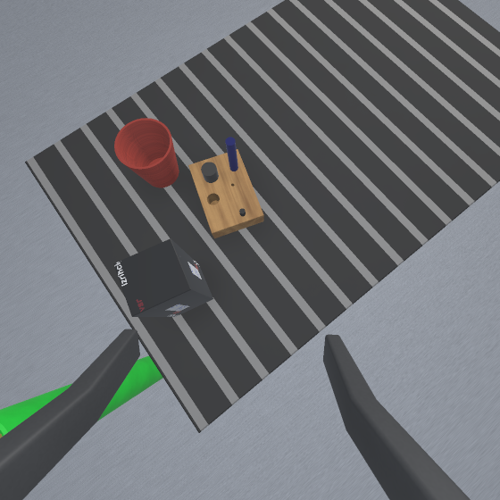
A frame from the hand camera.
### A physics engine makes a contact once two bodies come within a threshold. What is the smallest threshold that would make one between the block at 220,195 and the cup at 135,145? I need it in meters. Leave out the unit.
0.02

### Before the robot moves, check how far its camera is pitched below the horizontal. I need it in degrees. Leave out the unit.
76

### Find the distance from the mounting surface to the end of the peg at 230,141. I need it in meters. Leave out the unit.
0.07

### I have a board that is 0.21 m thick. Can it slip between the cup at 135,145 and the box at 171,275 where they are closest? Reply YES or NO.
NO

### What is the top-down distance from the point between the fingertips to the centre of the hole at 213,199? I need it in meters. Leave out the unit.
0.19

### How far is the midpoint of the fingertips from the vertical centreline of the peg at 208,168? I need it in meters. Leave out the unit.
0.23

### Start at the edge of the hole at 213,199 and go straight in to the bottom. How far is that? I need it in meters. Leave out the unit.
0.03

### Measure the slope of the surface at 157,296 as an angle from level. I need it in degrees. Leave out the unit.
0

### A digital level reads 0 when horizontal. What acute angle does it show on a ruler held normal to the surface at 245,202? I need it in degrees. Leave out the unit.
90

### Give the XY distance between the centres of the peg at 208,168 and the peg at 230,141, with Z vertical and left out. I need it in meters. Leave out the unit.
0.04

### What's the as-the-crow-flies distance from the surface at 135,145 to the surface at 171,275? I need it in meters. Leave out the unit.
0.25

